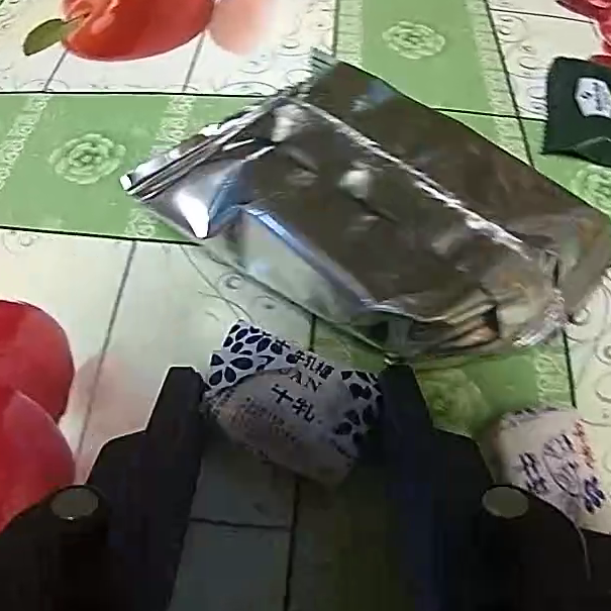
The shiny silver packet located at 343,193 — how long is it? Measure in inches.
3.6
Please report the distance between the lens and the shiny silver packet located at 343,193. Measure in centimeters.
13.1
